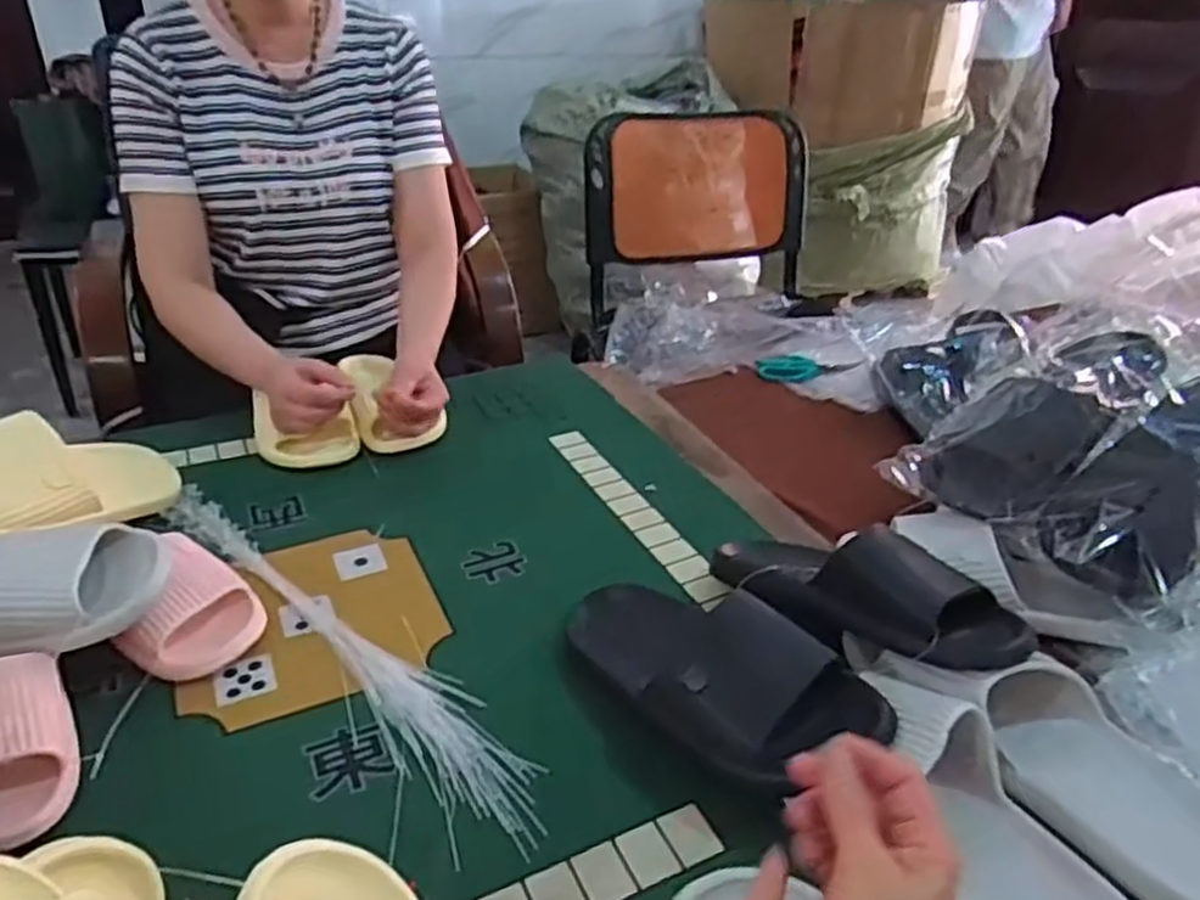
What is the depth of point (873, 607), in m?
0.61
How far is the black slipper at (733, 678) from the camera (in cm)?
59.4
